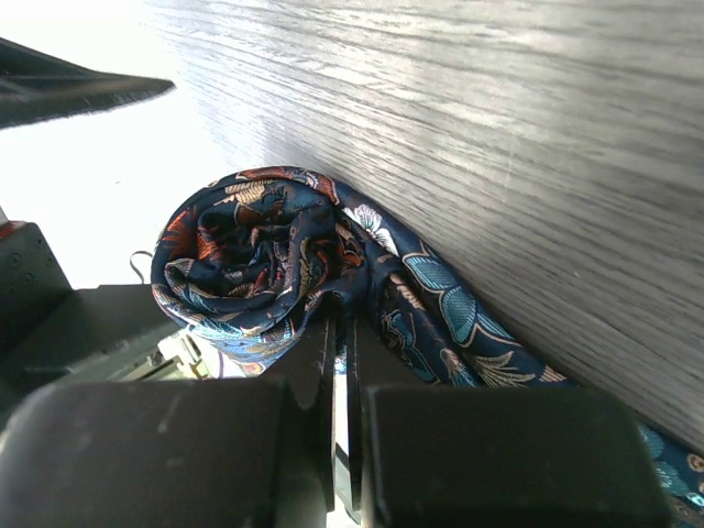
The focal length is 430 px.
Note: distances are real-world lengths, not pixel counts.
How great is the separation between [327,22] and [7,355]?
0.174 metres

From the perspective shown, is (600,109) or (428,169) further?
(428,169)

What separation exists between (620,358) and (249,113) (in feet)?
0.472

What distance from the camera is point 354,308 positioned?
0.406ft

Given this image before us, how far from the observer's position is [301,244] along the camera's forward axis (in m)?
0.123

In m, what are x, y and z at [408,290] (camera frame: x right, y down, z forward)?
(0.015, 0.007, 0.114)

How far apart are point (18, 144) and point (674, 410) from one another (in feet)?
2.615

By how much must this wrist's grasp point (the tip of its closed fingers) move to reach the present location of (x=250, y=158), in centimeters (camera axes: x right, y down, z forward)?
(-4.2, -6.3, 3.6)

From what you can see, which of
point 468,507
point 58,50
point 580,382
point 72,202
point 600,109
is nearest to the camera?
point 468,507

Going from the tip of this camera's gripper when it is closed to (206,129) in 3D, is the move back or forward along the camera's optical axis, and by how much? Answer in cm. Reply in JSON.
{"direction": "forward", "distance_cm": 6.5}

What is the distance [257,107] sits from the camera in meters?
0.155

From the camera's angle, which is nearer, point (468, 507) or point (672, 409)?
point (468, 507)

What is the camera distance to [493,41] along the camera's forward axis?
7.1cm

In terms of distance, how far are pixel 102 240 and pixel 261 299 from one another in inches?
30.80

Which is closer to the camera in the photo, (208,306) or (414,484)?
(414,484)

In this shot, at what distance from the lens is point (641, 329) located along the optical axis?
0.075 metres

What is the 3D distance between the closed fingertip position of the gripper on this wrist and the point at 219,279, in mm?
45

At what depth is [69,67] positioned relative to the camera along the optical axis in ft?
0.472

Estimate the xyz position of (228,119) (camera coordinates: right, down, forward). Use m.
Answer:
(-0.054, -0.061, 0.183)

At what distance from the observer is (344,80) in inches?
4.24

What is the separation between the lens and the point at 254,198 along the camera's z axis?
0.445ft

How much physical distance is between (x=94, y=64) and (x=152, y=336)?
30.5 cm

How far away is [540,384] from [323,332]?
5.3 centimetres

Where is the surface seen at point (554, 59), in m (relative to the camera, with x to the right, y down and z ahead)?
(0.031, -0.031, 0.065)

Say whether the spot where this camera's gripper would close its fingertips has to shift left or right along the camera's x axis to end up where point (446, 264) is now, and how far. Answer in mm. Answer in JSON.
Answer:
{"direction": "right", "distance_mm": 26}

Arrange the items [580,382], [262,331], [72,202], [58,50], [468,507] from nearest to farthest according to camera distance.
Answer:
1. [468,507]
2. [580,382]
3. [262,331]
4. [58,50]
5. [72,202]

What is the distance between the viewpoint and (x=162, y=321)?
0.179 meters
